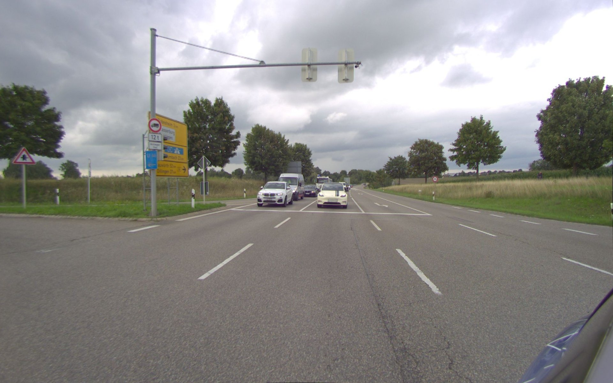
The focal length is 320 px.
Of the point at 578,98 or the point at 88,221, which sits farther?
the point at 578,98

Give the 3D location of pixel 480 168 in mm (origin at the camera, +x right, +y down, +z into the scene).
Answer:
(24877, -2562, 44348)

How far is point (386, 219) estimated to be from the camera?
1330cm

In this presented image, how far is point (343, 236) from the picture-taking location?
8.74m

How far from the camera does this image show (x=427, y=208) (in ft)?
67.9

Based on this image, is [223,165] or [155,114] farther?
[223,165]

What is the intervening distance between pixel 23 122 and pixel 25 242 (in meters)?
21.7

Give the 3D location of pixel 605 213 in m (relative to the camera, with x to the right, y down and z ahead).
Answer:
(15.96, 1.29, 16.69)

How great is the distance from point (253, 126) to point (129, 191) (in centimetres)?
3048

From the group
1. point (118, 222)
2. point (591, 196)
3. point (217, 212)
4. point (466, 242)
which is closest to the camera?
point (466, 242)

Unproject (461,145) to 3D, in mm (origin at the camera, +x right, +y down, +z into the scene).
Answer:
(22042, -5660, 43899)

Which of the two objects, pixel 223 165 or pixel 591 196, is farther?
pixel 223 165

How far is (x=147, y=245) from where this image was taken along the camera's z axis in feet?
23.7

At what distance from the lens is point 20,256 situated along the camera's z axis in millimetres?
6094

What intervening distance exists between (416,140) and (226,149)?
4332 centimetres

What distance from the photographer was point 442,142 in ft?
214

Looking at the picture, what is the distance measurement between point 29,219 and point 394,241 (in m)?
13.1

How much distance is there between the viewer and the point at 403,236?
29.9ft

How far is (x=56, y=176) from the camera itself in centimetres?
2735

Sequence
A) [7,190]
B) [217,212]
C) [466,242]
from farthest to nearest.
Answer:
1. [7,190]
2. [217,212]
3. [466,242]

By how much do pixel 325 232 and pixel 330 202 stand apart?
10.2 metres

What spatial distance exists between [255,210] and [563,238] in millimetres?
12937

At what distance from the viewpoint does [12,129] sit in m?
23.0
